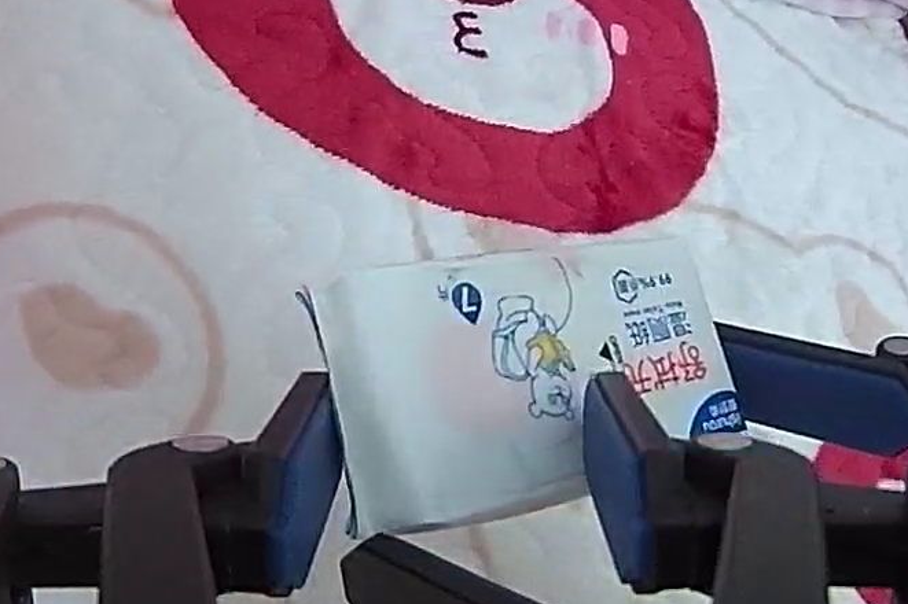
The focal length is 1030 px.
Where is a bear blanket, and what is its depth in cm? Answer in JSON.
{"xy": [121, 166], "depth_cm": 28.0}
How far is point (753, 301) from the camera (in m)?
0.364
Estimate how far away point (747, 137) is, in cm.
40.1
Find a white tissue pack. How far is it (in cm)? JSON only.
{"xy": [519, 386], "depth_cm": 15.8}
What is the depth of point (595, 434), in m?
0.138
